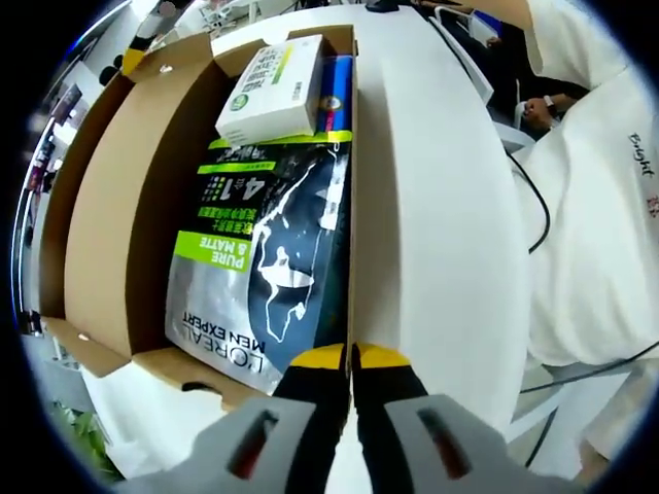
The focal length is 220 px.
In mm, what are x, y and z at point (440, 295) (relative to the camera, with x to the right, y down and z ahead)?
(78, 38, 164)

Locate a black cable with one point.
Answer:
(548, 218)

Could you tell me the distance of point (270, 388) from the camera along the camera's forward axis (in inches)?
3.70

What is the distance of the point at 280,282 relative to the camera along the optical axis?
106 millimetres

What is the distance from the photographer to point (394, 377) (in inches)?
2.92

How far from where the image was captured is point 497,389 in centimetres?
14.1

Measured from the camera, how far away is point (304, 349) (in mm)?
99

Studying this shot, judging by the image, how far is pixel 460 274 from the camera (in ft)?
0.542

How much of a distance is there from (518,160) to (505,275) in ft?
0.668

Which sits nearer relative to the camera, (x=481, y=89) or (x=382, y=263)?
(x=382, y=263)

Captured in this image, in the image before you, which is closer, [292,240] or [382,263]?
[292,240]

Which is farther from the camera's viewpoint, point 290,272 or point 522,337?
point 522,337

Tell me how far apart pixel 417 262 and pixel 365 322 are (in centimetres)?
6.4

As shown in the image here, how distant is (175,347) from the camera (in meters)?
0.110

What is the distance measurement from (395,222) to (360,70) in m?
0.222

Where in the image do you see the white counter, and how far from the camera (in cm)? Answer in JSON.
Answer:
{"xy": [432, 226], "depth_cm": 17.4}

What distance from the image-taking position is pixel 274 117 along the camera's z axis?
10.7 cm

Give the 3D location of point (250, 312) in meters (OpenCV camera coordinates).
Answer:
(-0.050, 0.033, 0.104)

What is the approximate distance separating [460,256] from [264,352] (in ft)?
0.540
